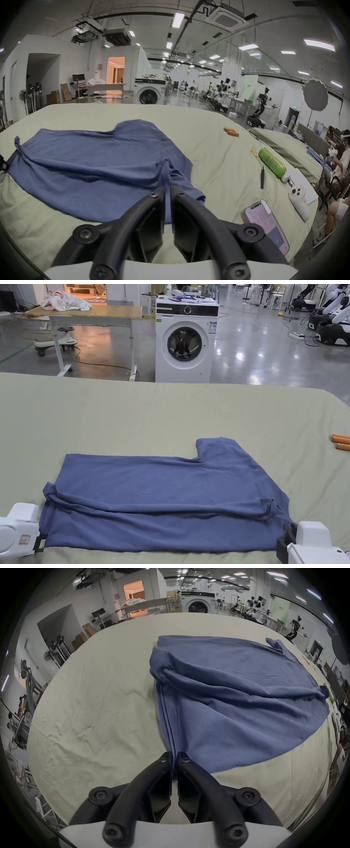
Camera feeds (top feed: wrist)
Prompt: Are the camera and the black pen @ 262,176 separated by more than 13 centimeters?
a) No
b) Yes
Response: b)

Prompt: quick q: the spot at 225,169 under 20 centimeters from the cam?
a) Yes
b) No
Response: b)

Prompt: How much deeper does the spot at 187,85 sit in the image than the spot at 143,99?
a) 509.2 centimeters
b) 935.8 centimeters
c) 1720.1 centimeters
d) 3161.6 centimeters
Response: a)

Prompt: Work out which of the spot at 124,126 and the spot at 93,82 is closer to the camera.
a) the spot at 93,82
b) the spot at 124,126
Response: b)

